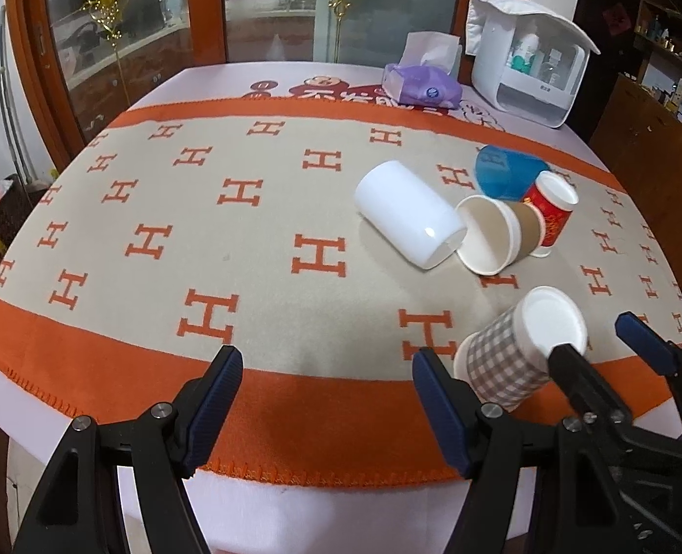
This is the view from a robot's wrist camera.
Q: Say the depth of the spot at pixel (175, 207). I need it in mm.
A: 284 mm
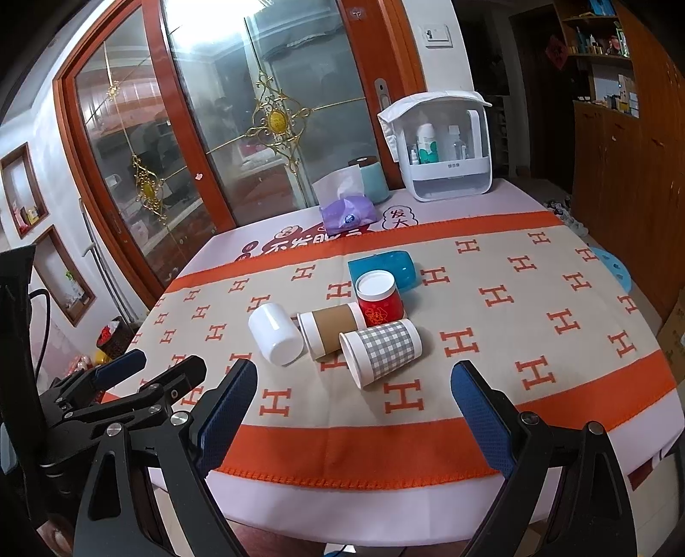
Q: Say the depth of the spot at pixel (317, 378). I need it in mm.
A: 348 mm
